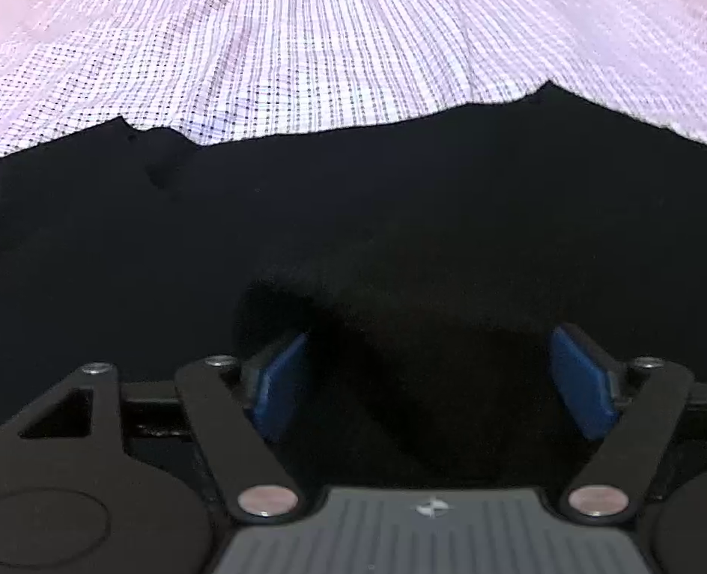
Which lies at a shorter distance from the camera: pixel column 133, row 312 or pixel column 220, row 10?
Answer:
pixel column 133, row 312
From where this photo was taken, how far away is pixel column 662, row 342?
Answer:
20 cm
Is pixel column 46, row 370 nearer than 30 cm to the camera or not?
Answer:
yes
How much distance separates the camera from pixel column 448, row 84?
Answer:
36 cm
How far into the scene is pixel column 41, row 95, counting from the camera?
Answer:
37 cm
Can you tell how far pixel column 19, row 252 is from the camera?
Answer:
24 cm
